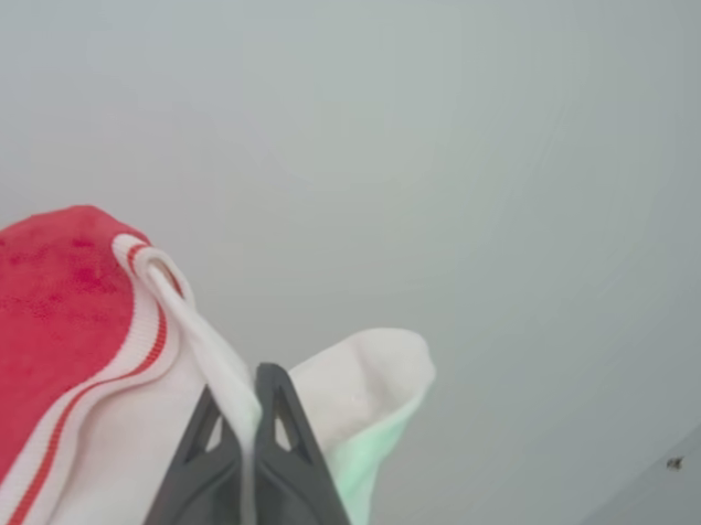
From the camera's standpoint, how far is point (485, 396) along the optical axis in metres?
0.330

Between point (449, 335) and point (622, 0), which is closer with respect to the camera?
point (622, 0)

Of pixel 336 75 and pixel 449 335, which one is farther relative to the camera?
pixel 449 335

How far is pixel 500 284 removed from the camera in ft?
0.887

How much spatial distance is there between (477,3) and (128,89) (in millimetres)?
143

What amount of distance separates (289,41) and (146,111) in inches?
2.79

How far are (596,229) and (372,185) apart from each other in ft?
0.310

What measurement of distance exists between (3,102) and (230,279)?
0.139 meters

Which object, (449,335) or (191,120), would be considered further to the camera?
(449,335)

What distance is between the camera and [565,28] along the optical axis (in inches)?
8.32

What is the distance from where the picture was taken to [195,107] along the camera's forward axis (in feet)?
0.759

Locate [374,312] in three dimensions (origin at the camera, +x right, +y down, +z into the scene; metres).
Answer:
(0.011, 0.026, 0.283)

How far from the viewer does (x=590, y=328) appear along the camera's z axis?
0.286m

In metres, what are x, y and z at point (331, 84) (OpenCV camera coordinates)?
(-0.008, -0.071, 0.225)

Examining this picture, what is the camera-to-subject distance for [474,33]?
21.3 cm

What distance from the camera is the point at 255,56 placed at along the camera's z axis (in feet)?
0.720

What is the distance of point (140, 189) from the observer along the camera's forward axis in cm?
25.4

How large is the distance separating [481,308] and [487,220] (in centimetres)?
4.8

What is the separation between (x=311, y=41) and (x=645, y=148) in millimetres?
134

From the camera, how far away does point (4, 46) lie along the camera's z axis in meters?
0.219

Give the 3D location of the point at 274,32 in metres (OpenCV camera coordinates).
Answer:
(-0.030, -0.090, 0.215)
